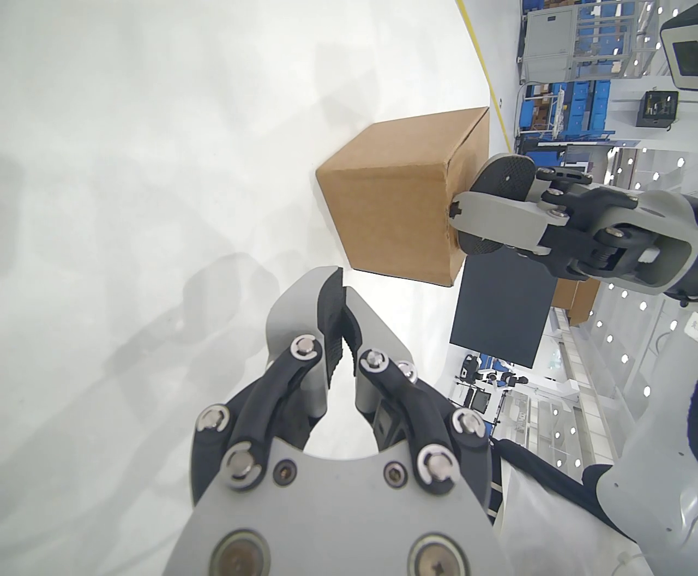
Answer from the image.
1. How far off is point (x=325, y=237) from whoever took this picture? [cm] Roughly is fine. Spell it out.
Eighteen centimetres
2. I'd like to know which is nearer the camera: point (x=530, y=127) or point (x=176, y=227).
Point (x=176, y=227)
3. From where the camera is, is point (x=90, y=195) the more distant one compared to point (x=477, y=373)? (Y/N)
N
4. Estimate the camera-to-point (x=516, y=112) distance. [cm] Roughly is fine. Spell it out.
Four hundred seventy-five centimetres
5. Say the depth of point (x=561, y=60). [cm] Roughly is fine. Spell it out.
Three hundred ninety-one centimetres
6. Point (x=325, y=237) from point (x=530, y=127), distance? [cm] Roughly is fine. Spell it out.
Seven hundred thirty-four centimetres
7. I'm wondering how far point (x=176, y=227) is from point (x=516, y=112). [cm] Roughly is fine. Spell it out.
Six hundred seventy-two centimetres
